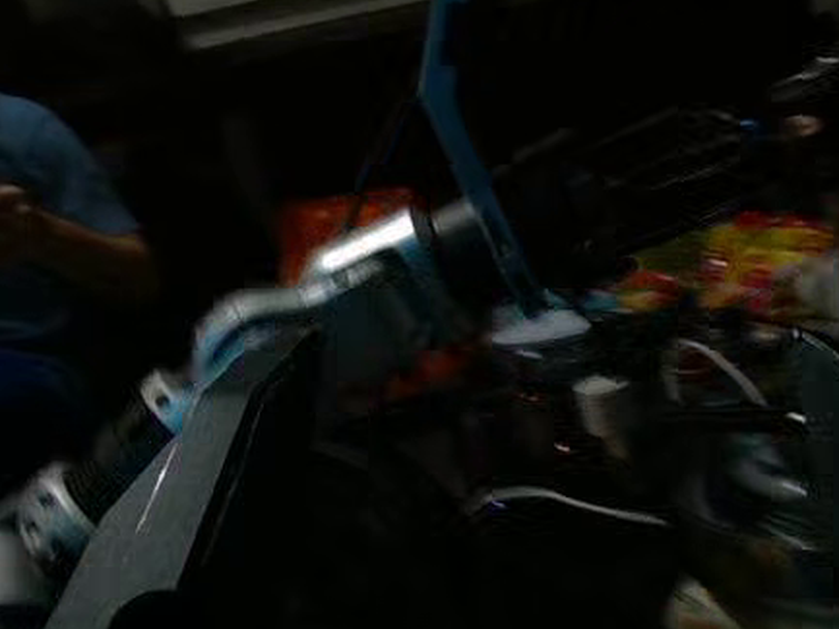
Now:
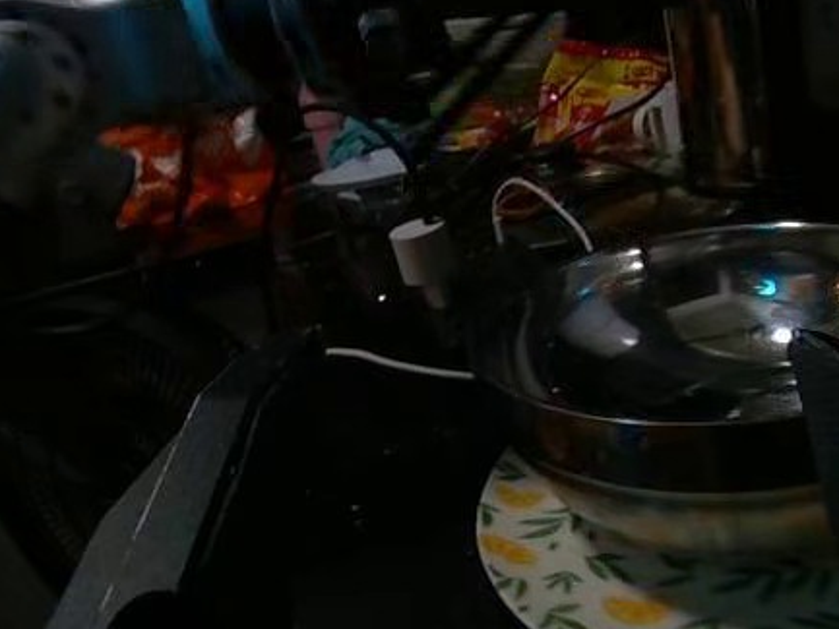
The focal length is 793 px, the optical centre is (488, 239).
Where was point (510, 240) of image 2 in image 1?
[685, 398]
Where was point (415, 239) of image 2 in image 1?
[602, 394]
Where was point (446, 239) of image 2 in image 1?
[629, 395]
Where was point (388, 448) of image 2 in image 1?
[581, 581]
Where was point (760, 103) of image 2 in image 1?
out of view
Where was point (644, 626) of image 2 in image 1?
out of view
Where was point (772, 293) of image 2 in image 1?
out of view
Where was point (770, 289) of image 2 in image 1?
out of view
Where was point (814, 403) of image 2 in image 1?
on the gripper
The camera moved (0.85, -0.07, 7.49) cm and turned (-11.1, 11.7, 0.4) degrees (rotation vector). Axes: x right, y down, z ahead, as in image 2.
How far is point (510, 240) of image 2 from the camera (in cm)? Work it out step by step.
Same point in image 1: (685, 398)
Lens distortion: small
Corrected for the turn = (685, 398) rotated by (11.1, -11.7, -0.4) degrees = (517, 239)
Shift in x = 517 - 510 = 7 px, too small to triangulate
Depth ≈ 55.3 cm
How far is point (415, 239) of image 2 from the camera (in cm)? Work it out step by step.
Same point in image 1: (602, 394)
Lens distortion: small
Corrected for the turn = (602, 394) rotated by (11.1, -11.7, -0.4) degrees = (439, 237)
Shift in x = 439 - 415 = 24 px
Pixels from centre = 439 - 488 = -49 px
Depth = (focal length × move right - pixels from centre × move ahead) / shift = (793 × 0.85 - (-49) × 7.49) / 24 = (674.05 - (-367.01)) / 24 = 1041.06 / 24 = 43.4 cm
